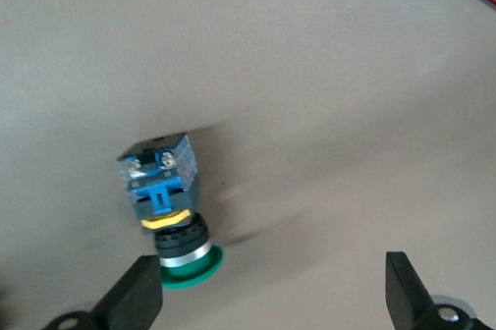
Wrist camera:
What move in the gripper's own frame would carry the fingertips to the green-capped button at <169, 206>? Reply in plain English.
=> Getting the fingertips onto the green-capped button at <169, 206> requires moving 5.6 centimeters to the left, 1.4 centimeters up and 3.1 centimeters forward.
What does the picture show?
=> A push button switch with a green cap and a blue and black body lies on a plain greyish surface, with two black gripper fingers at the bottom edge.
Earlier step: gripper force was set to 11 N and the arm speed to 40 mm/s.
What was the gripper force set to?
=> The gripper force was set to 11 N.
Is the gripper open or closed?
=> The gripper is open, with its fingers spread apart.
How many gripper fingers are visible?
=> Two fingers
